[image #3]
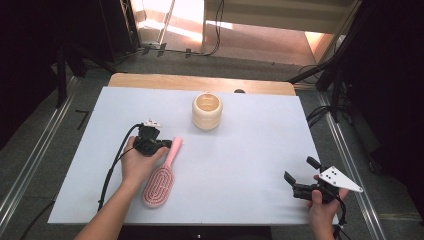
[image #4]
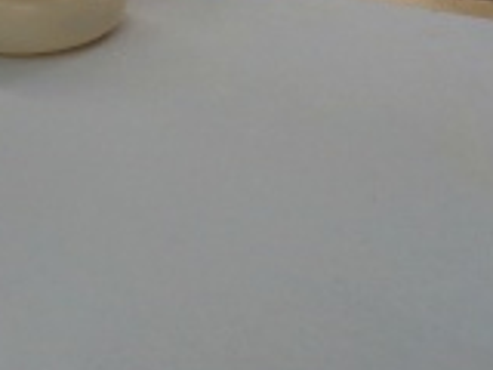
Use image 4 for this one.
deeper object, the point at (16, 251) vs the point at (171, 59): The point at (171, 59).
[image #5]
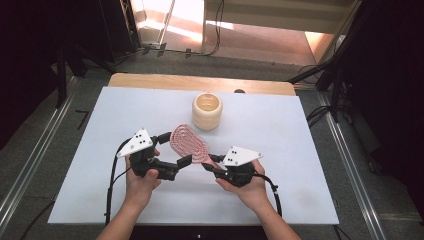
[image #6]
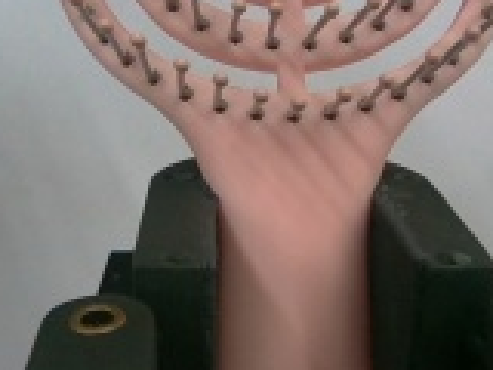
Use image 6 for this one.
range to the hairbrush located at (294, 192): 0.10 metres.
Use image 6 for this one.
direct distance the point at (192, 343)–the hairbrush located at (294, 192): 0.03 metres.
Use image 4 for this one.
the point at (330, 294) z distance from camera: 0.20 metres.
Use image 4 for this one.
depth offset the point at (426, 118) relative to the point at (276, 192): 0.05 metres.
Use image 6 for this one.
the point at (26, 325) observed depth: 0.20 metres.
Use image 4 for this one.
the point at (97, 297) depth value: 0.20 metres.
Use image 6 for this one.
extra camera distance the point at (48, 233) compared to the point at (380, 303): 0.14 metres.
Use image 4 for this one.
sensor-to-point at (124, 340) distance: 0.19 metres.
